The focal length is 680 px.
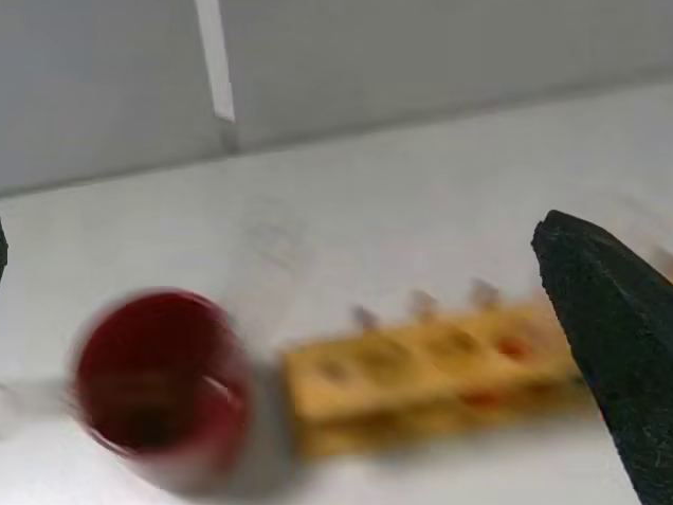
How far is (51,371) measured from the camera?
39.9 centimetres

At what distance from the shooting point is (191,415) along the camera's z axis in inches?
14.90

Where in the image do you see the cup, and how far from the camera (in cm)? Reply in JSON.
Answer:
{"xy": [162, 386], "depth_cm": 36.7}

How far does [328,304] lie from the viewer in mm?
430

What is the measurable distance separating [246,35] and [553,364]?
0.24 m

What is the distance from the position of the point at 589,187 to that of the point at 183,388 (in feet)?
0.97

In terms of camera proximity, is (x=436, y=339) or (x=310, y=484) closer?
(x=436, y=339)

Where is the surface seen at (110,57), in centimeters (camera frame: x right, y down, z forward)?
(-13.1, -11.3, 38.1)

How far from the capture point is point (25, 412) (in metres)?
0.38

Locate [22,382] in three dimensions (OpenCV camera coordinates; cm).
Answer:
(-19.3, 8.0, 39.4)

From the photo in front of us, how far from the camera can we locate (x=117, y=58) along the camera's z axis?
1.259 feet

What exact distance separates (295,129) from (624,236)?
22.0cm

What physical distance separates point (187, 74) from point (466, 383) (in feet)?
0.79

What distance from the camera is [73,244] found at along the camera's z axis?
1.477 feet

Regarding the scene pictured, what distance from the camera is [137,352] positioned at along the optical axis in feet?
1.13

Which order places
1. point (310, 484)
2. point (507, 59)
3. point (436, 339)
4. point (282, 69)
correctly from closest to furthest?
point (436, 339), point (310, 484), point (282, 69), point (507, 59)

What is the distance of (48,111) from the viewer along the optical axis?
1.327ft

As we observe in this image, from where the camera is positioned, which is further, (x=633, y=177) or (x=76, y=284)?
(x=633, y=177)
